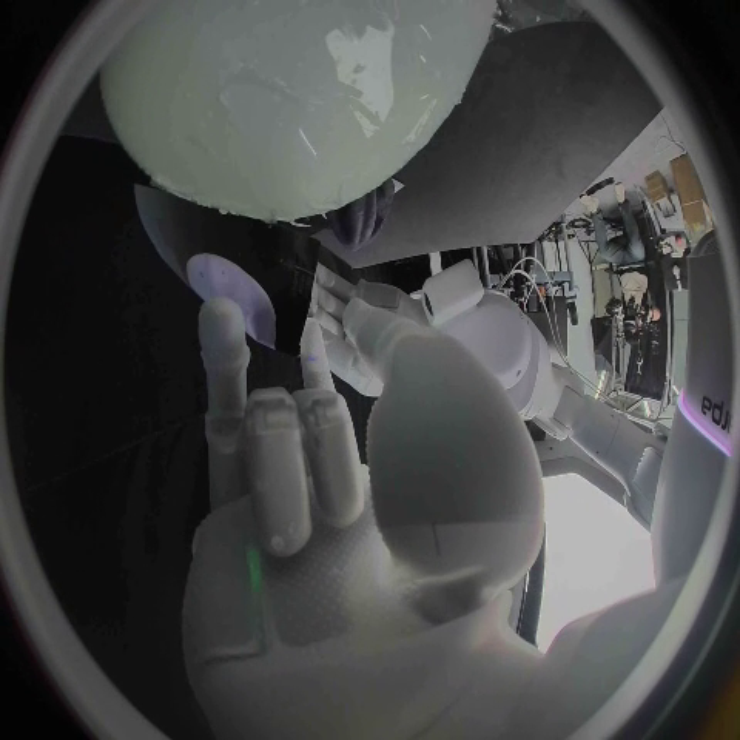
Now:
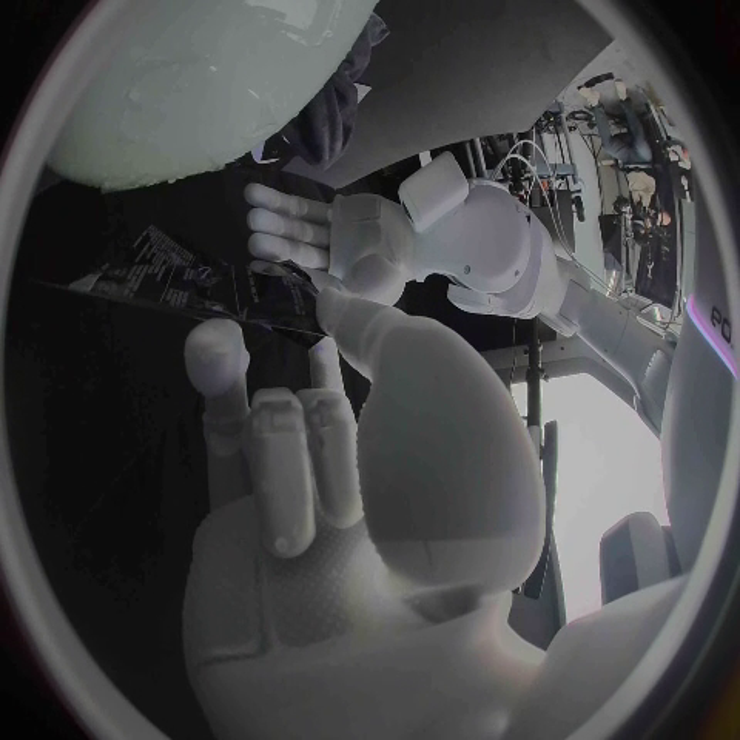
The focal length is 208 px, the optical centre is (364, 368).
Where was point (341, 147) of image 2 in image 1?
[371, 234]
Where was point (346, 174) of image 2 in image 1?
[365, 258]
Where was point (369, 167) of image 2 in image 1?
[387, 256]
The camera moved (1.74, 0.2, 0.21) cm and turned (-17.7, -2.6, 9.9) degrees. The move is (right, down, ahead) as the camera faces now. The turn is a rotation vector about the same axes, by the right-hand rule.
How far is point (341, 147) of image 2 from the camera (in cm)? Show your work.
Match in image 1: (371, 234)
Lens distortion: too large to triangulate
Estimated depth ≈ 20.9 cm
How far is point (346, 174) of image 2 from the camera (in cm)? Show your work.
Match in image 1: (365, 258)
Lens distortion: too large to triangulate
Estimated depth ≈ 48.9 cm
